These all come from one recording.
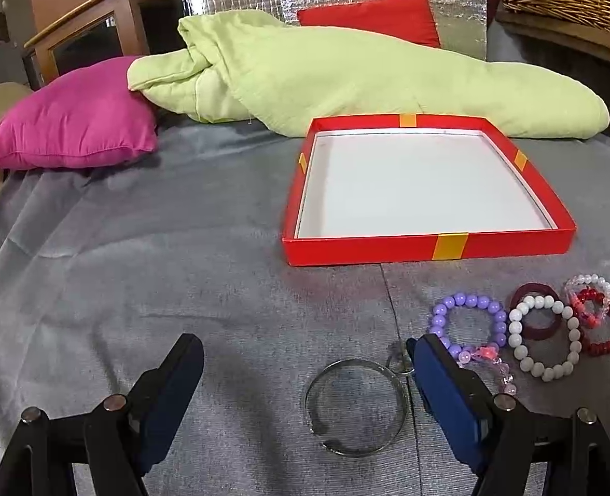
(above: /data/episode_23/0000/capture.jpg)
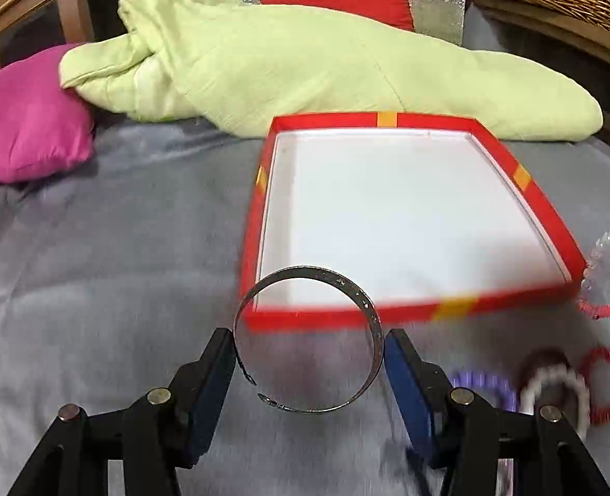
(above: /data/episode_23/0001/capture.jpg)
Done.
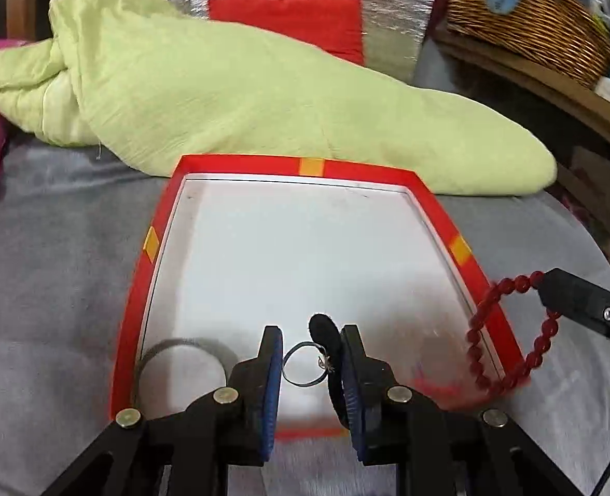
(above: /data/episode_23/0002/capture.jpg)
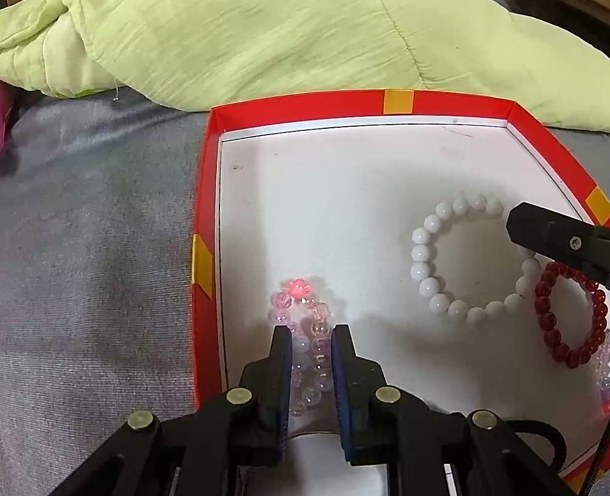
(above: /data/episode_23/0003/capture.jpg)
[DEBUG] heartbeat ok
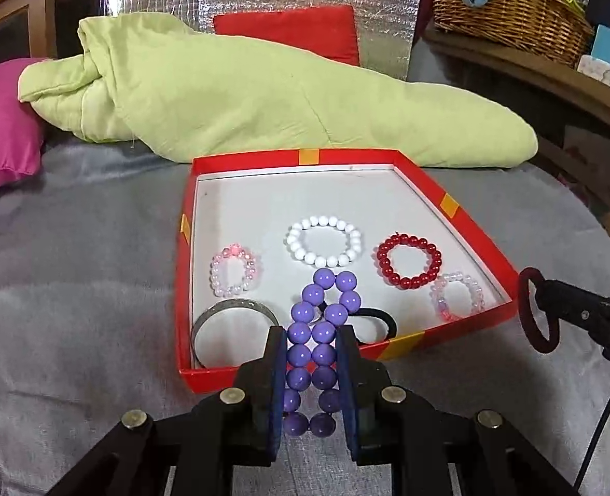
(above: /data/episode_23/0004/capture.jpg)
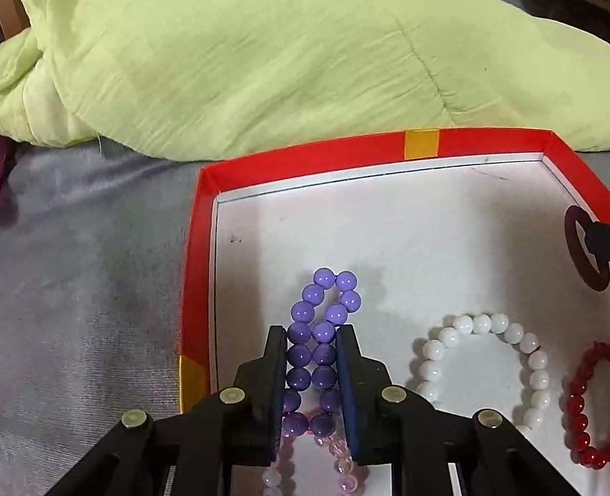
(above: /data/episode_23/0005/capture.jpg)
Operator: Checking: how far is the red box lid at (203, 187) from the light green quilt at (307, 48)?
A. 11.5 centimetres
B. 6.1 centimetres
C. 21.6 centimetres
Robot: A
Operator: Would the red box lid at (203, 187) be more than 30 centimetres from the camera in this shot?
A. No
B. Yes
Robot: A
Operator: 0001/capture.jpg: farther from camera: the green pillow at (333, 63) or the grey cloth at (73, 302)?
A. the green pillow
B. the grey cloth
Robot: A
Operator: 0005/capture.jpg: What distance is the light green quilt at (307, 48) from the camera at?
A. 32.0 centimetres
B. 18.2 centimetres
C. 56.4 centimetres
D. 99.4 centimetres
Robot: B
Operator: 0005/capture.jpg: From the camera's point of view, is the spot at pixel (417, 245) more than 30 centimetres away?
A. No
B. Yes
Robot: A
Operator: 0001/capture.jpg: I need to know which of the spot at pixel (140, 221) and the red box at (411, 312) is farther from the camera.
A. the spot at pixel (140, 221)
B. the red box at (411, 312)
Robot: A
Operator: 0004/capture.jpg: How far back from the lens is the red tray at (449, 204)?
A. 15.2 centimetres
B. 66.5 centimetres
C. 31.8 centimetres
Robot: C
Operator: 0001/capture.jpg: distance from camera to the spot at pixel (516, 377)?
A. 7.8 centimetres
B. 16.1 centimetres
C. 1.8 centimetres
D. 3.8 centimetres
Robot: B
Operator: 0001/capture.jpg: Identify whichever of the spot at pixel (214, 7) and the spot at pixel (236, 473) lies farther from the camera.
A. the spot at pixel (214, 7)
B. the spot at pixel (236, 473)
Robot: A
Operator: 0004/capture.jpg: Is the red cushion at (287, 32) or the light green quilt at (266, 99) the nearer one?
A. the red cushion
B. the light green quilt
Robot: B
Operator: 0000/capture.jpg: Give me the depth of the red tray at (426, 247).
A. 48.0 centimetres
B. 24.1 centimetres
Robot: B
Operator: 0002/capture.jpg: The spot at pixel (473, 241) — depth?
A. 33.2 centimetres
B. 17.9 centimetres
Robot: A
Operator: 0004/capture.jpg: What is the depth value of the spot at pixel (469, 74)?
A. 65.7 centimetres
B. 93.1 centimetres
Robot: B
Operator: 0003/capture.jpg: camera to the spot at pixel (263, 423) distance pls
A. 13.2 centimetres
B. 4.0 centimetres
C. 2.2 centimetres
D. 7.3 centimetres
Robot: D
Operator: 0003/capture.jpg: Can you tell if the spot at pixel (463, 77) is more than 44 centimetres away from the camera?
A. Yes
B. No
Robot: B
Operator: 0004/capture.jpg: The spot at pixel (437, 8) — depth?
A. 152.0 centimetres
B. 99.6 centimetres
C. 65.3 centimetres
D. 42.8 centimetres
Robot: C
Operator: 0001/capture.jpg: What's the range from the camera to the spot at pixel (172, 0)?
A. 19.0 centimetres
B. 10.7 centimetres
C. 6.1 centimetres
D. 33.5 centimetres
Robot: D
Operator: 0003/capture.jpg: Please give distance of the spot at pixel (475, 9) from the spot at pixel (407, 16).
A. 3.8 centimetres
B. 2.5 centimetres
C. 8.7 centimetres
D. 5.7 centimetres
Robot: C
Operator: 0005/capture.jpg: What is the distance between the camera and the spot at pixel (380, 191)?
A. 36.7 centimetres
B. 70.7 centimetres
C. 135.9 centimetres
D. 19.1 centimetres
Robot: D
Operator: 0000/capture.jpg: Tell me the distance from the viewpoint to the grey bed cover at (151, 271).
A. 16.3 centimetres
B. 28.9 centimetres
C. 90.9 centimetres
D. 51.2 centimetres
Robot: B
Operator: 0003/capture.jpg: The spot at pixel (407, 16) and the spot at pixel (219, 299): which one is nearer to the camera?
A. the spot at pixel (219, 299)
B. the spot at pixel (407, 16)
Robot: A
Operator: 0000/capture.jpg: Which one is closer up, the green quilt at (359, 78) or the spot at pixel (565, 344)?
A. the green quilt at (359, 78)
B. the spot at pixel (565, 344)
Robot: B
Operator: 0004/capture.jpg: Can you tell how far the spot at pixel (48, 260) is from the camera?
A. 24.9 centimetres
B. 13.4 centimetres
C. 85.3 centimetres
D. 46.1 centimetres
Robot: A
